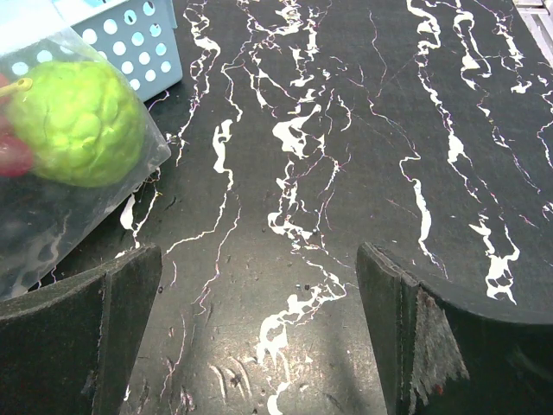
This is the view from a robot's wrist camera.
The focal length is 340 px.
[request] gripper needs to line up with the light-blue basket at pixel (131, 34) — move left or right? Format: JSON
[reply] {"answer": "left"}
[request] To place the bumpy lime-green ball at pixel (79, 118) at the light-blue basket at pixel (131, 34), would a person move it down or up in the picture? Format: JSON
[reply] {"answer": "up"}
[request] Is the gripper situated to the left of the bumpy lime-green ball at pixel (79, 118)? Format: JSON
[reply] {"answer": false}
